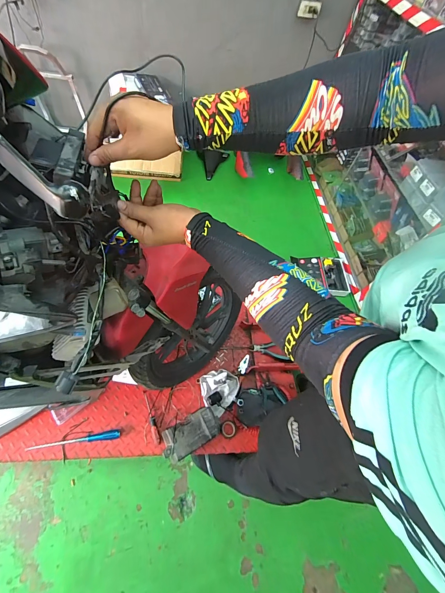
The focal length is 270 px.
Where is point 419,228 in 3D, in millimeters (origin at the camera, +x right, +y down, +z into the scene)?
(864, -319, 1239)

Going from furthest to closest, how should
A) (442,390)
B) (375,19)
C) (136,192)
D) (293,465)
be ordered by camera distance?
(375,19) > (293,465) > (136,192) > (442,390)

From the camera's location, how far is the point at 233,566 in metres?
1.062

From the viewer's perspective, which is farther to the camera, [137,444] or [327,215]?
[327,215]

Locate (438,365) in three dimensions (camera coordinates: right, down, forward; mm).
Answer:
(121, 36, 172)

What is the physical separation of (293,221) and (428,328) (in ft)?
6.282

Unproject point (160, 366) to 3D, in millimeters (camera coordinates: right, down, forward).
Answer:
(-220, 228, 979)

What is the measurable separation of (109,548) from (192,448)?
1.505 feet

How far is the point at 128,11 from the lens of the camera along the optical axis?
133.6cm

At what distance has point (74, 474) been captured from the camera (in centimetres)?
107.6

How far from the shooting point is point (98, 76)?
1.538 meters

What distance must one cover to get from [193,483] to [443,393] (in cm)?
118.9

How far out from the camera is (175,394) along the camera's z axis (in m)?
1.083

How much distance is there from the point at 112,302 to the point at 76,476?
97.2 centimetres

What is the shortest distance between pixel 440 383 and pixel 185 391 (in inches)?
39.88

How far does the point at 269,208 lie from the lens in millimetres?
1917

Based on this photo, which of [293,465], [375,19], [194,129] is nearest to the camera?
[194,129]

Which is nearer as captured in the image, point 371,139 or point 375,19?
point 371,139

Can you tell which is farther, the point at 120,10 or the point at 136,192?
the point at 120,10

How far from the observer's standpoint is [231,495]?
1132mm

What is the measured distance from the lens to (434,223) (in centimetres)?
110.0

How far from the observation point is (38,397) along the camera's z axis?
0.775 meters

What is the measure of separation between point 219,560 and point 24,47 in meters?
2.501
